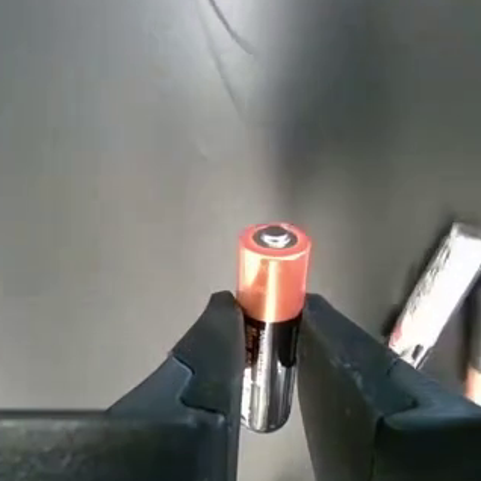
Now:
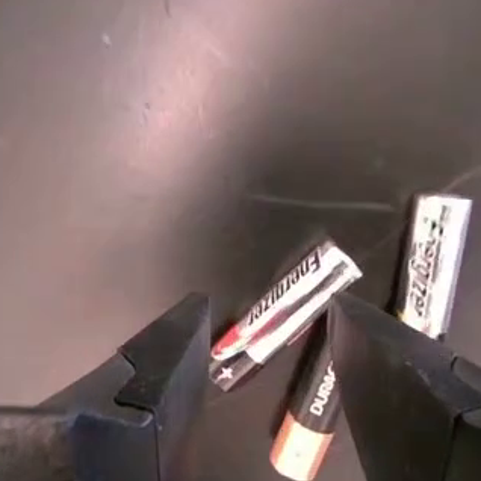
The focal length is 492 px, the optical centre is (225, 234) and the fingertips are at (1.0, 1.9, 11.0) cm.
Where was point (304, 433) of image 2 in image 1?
out of view
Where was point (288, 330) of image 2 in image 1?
[446, 309]
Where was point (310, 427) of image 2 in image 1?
out of view
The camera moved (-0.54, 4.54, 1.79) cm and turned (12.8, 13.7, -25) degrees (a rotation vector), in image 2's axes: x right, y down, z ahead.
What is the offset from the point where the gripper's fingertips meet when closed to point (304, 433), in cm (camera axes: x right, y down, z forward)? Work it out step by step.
Match in image 1: out of view, so can't triangulate
Depth by eye ≈ 12.5 cm
Right of the camera = (x - centre x) × depth / focal length = (304 - 225) × 12.5 / 492 = 2.0 cm
Down from the camera = (y - centre y) × depth / focal length = (433 - 234) × 12.5 / 492 = 5.1 cm
From the fingertips = (right, down, depth) - fingertips = (2.0, 5.1, 12.5) - (1.0, 1.9, 11.0) = (1.0, 3.2, 1.5) cm
Between the fingers? no
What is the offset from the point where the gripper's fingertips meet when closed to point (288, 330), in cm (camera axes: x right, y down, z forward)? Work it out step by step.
Match in image 1: (446, 309)
Lens distortion: small
With the camera's turn undone = (446, 309) rotated by (-12.8, -13.7, 25) degrees = (255, 480)
Shift in y = 480 - 330 = 150 px
Pixels from centre = 480 - 234 = 246 px
Depth = (focal length × move down - pixels from centre × move ahead) / shift = (492 × 4.54 - 246 × 1.79) / 150 = (2233.68 - 440.34) / 150 = 1793.34 / 150 = 12.0 cm
Right of the camera = (x - centre x) × depth / focal length = (288 - 225) × 12.0 / 492 = 1.5 cm
Down from the camera = (y - centre y) × depth / focal length = (330 - 234) × 12.0 / 492 = 2.3 cm
From the fingertips = (right, down, depth) - fingertips = (1.5, 2.3, 12.0) - (1.0, 1.9, 11.0) = (0.5, 0.4, 1.0) cm
Between the fingers? maybe
